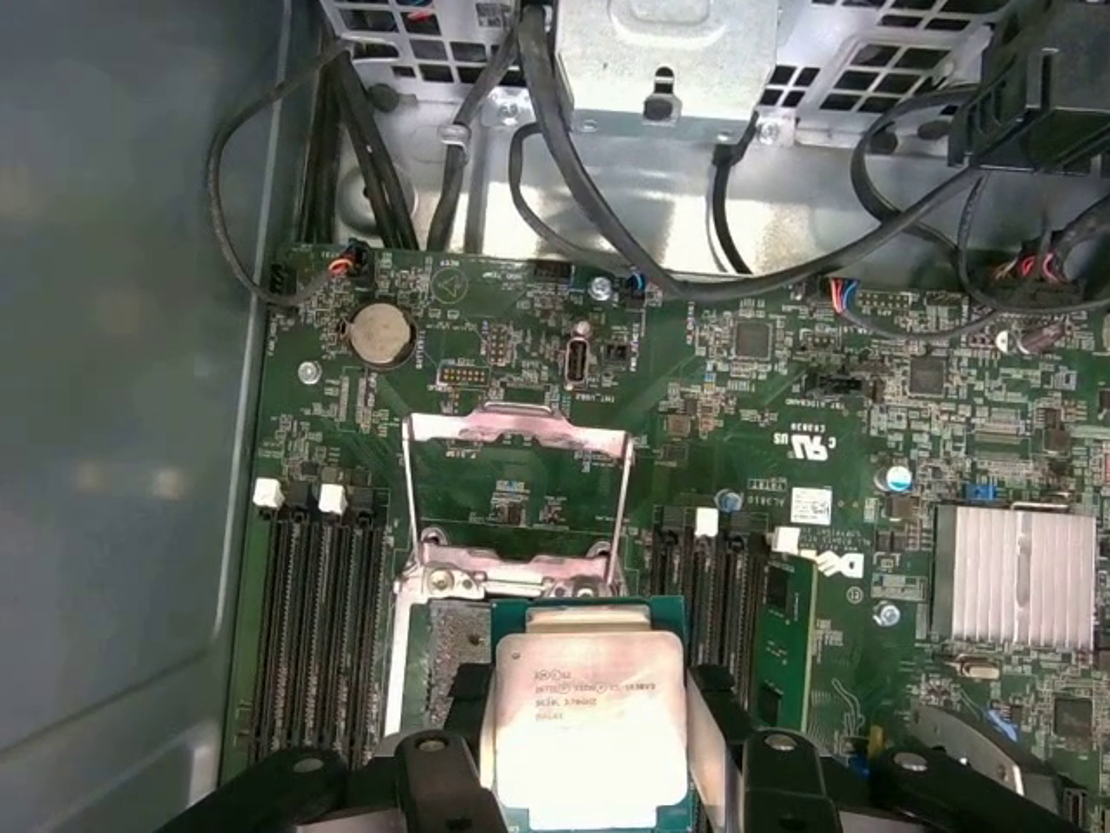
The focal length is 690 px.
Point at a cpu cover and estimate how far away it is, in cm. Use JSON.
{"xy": [517, 424], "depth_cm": 22.4}
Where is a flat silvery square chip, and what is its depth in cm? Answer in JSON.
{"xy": [581, 712], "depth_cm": 15.4}
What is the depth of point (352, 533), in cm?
22.3
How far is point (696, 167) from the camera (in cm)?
24.6
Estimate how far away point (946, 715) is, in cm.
18.1
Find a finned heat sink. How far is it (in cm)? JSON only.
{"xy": [1013, 575], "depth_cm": 20.9}
